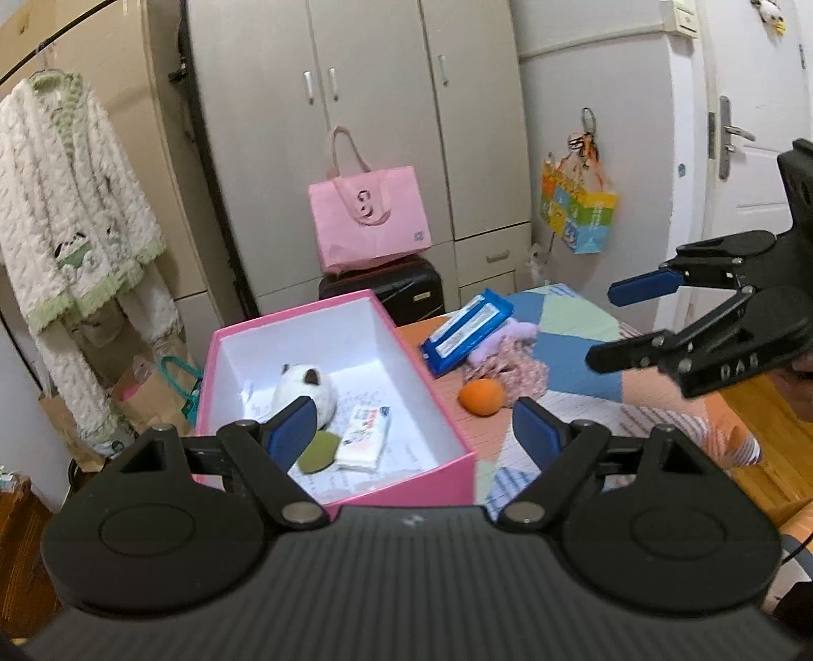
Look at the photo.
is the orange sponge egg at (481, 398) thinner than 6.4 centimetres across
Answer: Yes
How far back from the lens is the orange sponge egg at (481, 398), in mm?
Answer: 399 millimetres
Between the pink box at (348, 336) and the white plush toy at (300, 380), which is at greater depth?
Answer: The pink box
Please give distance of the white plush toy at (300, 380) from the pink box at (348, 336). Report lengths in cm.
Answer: 11.5 centimetres
